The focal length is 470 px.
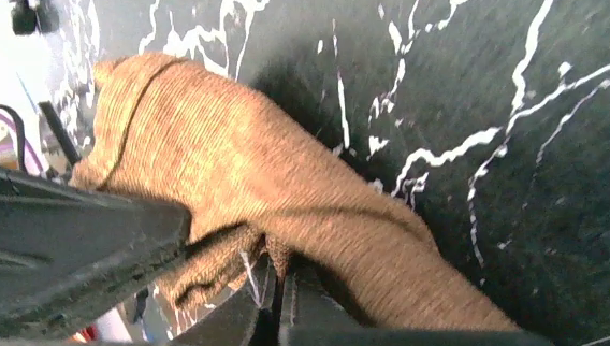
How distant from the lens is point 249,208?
0.376 feet

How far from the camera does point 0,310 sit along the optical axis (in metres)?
0.096

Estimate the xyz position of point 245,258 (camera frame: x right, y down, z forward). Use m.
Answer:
(-0.017, 0.024, 0.132)

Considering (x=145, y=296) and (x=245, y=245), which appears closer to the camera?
(x=245, y=245)

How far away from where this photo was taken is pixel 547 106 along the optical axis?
0.272 ft

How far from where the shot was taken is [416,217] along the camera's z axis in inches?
4.22

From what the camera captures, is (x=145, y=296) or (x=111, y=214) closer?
(x=111, y=214)

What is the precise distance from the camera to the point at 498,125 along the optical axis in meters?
0.091

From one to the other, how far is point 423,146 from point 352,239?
26mm

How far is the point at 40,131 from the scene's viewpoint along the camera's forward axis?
425 millimetres

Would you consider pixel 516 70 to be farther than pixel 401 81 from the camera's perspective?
No

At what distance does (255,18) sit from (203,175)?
51mm

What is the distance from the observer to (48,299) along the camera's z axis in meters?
0.101

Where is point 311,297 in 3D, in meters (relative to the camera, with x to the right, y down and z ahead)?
(0.002, 0.028, 0.102)

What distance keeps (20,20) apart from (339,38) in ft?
1.017

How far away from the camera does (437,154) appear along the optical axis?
0.104 metres

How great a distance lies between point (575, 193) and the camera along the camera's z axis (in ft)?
0.272

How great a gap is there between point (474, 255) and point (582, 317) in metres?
0.024

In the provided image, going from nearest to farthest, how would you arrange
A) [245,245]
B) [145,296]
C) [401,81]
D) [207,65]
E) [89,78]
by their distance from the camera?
[401,81] → [245,245] → [207,65] → [89,78] → [145,296]

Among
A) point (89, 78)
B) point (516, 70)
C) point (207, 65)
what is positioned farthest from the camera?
point (89, 78)

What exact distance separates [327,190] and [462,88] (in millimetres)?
37

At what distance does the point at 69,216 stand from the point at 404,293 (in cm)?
8.6

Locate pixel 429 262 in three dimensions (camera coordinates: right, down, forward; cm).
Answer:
(2.7, 2.0, 10.2)
